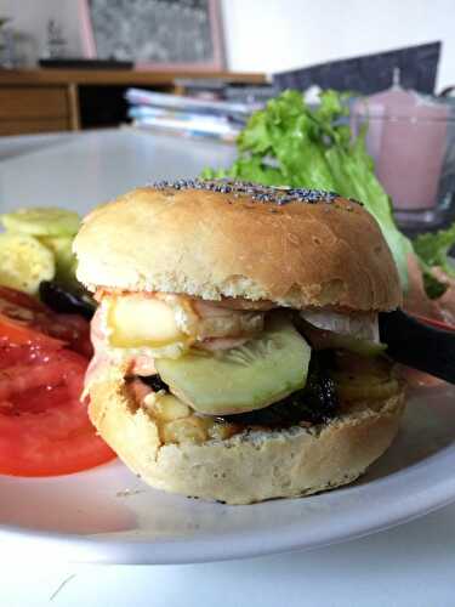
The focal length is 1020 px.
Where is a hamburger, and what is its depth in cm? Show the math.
Location: (239, 338)
Opposite edges: (130, 192), (351, 481)
Apparent size = √((351 − 130)² + (481 − 192)²) = 364 px
Physical size ≈ 10.8 cm
Depth = focal length × physical size / apparent size = 1020 × 10.8 / 364 = 30.3 cm
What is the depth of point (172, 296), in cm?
29.9
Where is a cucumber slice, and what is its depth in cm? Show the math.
Location: (242, 372)
Opposite edges: (171, 390), (310, 353)
Apparent size = √((310 − 171)² + (390 − 353)²) = 144 px
Physical size ≈ 4.1 cm
Depth = focal length × physical size / apparent size = 1020 × 4.1 / 144 = 29.0 cm
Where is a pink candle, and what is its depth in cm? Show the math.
Location: (405, 143)
Opposite edges: (391, 88), (422, 208)
Apparent size = √((422 − 391)² + (208 − 88)²) = 124 px
Physical size ≈ 7.4 cm
Depth = focal length × physical size / apparent size = 1020 × 7.4 / 124 = 60.9 cm
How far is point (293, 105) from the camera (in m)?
0.513
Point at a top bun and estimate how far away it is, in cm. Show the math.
Location: (239, 247)
Opposite edges: (79, 232), (392, 259)
Apparent size = √((392 − 79)² + (259 − 232)²) = 314 px
Physical size ≈ 9.3 cm
Depth = focal length × physical size / apparent size = 1020 × 9.3 / 314 = 30.2 cm
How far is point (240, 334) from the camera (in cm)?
30.4
